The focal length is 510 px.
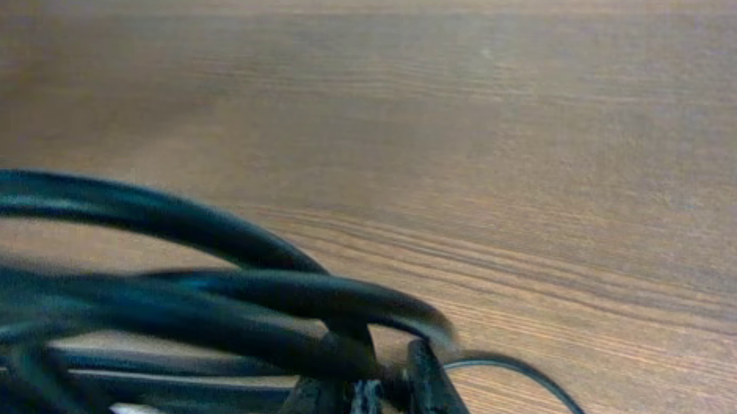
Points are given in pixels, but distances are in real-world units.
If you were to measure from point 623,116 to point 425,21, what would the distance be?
0.219 meters

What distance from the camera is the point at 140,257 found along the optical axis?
50.4 centimetres

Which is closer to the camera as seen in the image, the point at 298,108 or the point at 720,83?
the point at 720,83

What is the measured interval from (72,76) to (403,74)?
453mm

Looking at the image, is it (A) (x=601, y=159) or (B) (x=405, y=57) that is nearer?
(A) (x=601, y=159)

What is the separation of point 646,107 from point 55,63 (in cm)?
71.7

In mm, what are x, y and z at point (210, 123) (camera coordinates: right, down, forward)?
(-169, -90, 551)

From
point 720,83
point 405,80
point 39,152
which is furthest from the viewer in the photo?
point 39,152

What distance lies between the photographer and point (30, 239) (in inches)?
22.21

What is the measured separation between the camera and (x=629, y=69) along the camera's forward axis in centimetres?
42.0

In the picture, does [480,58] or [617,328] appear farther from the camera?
[480,58]

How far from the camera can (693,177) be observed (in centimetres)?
36.9

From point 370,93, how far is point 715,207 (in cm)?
30.8

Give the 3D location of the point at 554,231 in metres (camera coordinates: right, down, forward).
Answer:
(0.143, 0.019, 0.387)

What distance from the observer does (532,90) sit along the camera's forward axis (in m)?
0.442

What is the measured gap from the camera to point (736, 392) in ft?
1.021

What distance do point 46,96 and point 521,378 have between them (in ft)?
2.168

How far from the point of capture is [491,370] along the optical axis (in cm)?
36.3

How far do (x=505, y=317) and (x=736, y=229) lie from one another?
173 millimetres

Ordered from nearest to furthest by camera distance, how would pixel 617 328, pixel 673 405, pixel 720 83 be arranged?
pixel 673 405
pixel 617 328
pixel 720 83

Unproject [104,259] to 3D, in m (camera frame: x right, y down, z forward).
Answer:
(-0.262, 0.052, 0.518)

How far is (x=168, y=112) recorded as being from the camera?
22.76 inches

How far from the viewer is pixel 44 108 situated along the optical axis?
65.3 cm
